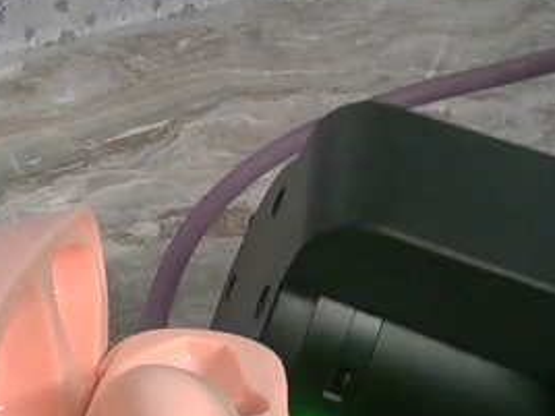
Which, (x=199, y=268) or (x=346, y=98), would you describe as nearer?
(x=199, y=268)

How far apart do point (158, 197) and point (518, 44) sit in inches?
14.65

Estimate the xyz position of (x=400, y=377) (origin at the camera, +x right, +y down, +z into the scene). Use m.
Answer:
(0.019, 0.028, 0.136)

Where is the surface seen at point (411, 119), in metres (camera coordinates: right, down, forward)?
(0.023, -0.016, 0.151)

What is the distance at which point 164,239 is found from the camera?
459 millimetres

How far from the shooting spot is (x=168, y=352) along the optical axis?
9.1 centimetres

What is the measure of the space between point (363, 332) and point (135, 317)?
0.962 feet

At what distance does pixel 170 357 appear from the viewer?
9.1cm

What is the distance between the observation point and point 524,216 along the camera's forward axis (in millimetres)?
139

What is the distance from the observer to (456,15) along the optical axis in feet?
2.389

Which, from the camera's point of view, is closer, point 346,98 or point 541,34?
point 346,98

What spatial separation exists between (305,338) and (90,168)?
1.252 ft

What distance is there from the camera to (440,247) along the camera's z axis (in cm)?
12.5

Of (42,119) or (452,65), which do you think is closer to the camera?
(42,119)

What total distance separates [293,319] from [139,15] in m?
0.571

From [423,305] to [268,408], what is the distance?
0.055m

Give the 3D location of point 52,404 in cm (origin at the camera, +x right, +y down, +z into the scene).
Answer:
(-2.0, 1.8, 7.2)

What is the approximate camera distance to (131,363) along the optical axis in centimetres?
8.7

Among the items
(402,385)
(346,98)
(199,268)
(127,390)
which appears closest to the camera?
(127,390)

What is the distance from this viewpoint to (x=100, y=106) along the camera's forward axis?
0.545 metres

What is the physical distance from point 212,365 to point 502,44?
25.89 inches

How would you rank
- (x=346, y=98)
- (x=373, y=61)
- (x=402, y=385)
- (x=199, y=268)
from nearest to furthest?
(x=402, y=385)
(x=199, y=268)
(x=346, y=98)
(x=373, y=61)

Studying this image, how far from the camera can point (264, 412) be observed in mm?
82
